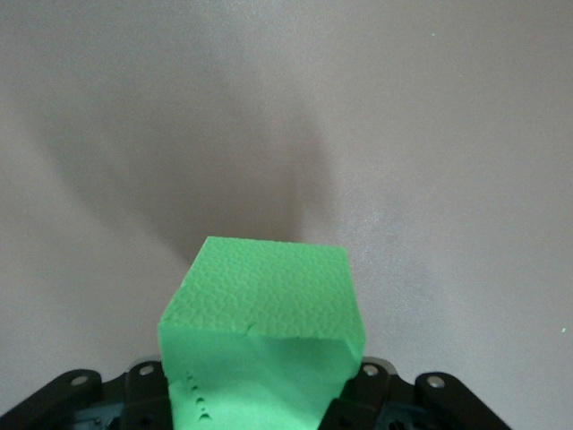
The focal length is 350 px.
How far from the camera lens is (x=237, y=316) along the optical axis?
0.334 feet

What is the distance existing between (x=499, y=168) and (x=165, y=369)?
0.619ft

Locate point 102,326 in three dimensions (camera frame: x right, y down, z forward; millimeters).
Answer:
(-118, 68, 218)

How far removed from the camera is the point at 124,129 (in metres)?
0.181

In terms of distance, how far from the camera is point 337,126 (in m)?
0.181

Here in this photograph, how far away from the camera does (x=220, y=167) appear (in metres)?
0.187

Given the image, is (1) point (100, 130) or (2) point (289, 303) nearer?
(2) point (289, 303)

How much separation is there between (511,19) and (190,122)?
0.166 meters

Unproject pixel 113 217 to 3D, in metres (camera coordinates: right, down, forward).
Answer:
(-0.100, -0.001, 0.196)

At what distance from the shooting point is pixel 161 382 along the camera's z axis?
106 mm

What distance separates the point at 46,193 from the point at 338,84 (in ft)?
0.557

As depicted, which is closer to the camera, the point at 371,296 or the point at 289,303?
the point at 289,303

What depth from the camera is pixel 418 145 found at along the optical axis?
184 millimetres

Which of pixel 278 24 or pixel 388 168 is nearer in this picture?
pixel 278 24

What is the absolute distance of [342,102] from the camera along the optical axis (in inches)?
6.99

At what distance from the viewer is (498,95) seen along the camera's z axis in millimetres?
177

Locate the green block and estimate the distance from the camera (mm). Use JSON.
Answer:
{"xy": [265, 332], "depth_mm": 97}
